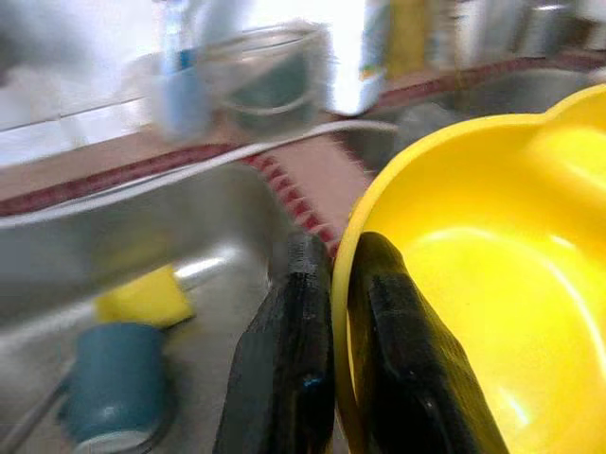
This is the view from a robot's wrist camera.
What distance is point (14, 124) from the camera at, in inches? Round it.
15 in or so.
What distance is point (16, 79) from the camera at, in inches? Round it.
14 in or so.
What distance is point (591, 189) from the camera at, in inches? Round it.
5 in or so.
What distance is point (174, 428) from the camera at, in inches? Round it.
14 in or so.
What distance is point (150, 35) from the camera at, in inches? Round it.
15 in or so.
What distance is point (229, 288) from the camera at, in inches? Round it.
18 in or so.
